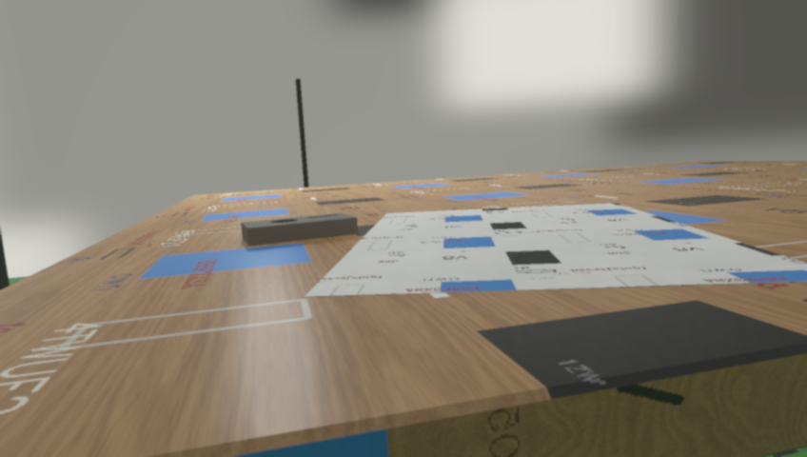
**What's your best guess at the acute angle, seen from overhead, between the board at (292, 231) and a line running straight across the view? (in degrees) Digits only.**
23

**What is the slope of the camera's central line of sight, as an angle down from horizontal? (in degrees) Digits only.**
8

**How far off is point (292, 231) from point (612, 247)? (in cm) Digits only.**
20

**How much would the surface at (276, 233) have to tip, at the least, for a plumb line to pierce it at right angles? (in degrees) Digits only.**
90

